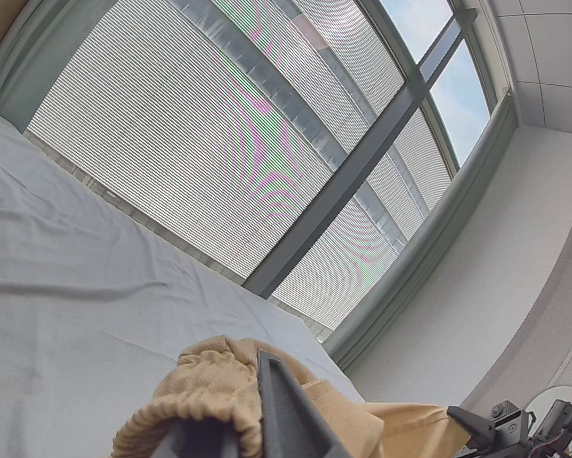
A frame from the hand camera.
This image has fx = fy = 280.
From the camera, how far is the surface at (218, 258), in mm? I'd estimate 1429 mm.
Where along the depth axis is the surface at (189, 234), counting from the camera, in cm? 129.2 cm or so.
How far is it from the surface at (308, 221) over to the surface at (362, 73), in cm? About 91.4 cm, straight-line.
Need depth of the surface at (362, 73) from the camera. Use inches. 57.5 in.
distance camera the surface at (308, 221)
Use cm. The camera is 154.4 cm from the surface at (308, 221).
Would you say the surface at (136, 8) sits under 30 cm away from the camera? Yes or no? No
